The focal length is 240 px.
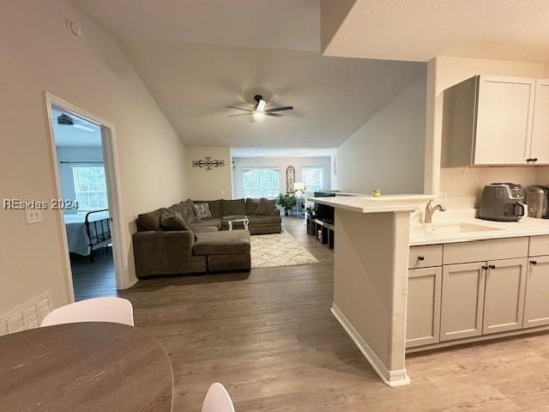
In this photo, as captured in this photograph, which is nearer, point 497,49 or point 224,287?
point 497,49

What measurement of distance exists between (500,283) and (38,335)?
2722mm

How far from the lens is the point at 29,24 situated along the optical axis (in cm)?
178

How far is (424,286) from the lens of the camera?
5.49 ft

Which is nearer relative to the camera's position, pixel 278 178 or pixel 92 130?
pixel 92 130

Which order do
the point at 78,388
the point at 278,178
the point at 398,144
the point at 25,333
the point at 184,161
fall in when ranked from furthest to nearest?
1. the point at 278,178
2. the point at 184,161
3. the point at 398,144
4. the point at 25,333
5. the point at 78,388

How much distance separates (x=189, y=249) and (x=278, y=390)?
230 centimetres

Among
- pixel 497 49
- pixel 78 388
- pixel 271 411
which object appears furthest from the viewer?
pixel 497 49

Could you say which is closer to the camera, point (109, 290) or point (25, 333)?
point (25, 333)

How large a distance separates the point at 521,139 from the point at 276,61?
118 inches

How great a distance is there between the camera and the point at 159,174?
176 inches

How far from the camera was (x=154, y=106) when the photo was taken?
171 inches

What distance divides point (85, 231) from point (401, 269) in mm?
4690

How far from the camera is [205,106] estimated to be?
183 inches

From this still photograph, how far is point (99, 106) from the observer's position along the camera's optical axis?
2666 mm

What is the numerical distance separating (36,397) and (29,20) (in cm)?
249

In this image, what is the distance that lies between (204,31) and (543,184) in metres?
3.81

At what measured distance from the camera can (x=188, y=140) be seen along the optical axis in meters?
6.19

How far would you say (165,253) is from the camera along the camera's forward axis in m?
3.37

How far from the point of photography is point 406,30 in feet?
6.02

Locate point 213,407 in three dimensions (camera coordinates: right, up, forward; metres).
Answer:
(-0.17, -0.55, 0.65)

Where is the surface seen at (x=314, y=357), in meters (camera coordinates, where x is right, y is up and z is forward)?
(0.30, -1.13, 1.79)

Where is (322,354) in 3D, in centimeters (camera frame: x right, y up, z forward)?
(36, -112, 181)
